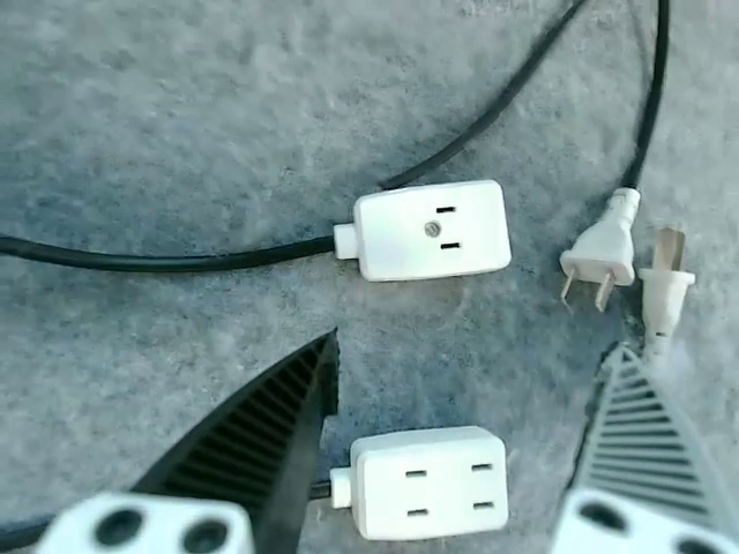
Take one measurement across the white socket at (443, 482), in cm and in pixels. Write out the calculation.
Actual size ≈ 5.6 cm
Edges: (331, 491), (506, 478)
Apparent size = √((506 - 331)² + (491 - 478)²) = 175 px
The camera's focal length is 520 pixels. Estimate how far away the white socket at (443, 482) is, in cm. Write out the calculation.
Distance = focal length · actual size / apparent size = 520 · 5.6 / 175 = 16.6 cm
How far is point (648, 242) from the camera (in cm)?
20.0
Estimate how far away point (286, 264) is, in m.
0.203
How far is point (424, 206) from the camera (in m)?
0.179
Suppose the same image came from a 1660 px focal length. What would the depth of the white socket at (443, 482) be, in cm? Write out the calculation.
Distance = focal length · actual size / apparent size = 1660 · 5.6 / 175 = 53.1 cm
